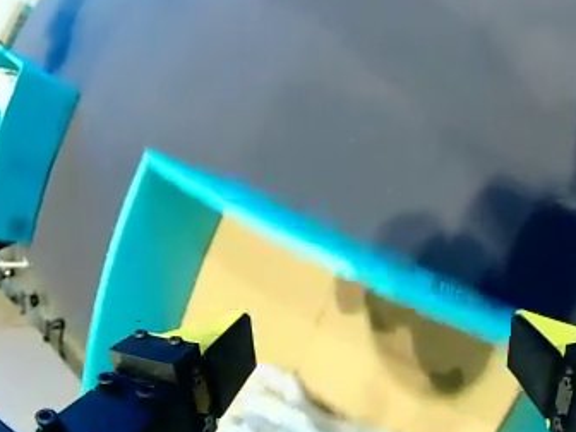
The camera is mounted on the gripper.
Question: From the camera's point of view, is the spot at pixel <350, 141> or the spot at pixel <141, 348> farther away?
(1) the spot at pixel <350, 141>
(2) the spot at pixel <141, 348>
Answer: (1)

Question: From the camera's point of view, is the spot at pixel <362, 162> or the spot at pixel <108, 112> farther away?
(1) the spot at pixel <108, 112>
(2) the spot at pixel <362, 162>
Answer: (1)

Question: Check: the spot at pixel <134, 285> nearer than 400 mm to camera?
(1) Yes
(2) No
Answer: (1)

Question: Determine the distance from the spot at pixel <415, 359> to the spot at pixel <350, 141>.
(1) 1004 mm
(2) 106 mm
(3) 474 mm
(4) 224 mm
Answer: (4)

Question: Not the pixel distance, the real one: how far is the spot at pixel <108, 112> from the spot at pixel <571, 316>?
(1) 1234 mm
(2) 662 mm
(3) 2301 mm
Answer: (2)

